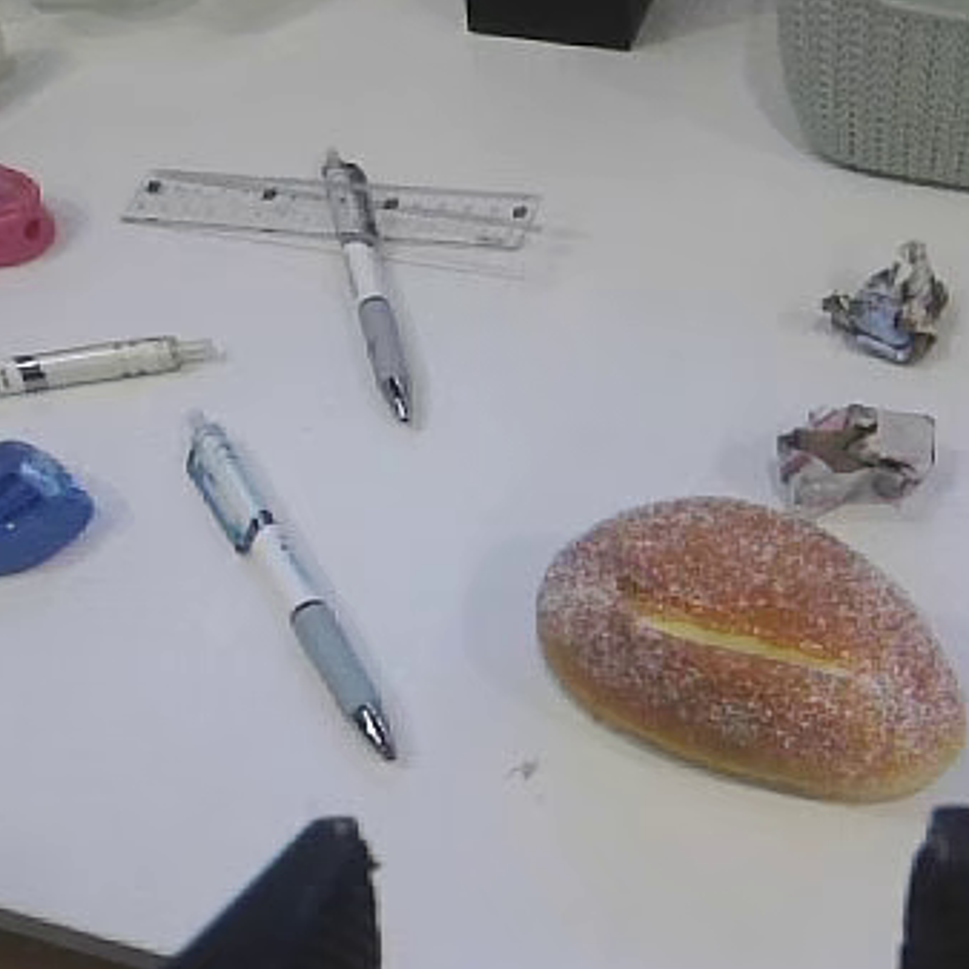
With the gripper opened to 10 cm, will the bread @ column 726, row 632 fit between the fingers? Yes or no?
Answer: yes
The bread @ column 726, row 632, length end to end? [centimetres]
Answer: about 11.1 cm
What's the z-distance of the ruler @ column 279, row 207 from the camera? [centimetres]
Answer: about 52.7 cm
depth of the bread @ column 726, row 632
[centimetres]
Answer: about 33.8 cm
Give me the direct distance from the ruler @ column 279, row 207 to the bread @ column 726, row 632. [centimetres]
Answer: about 28.6 cm
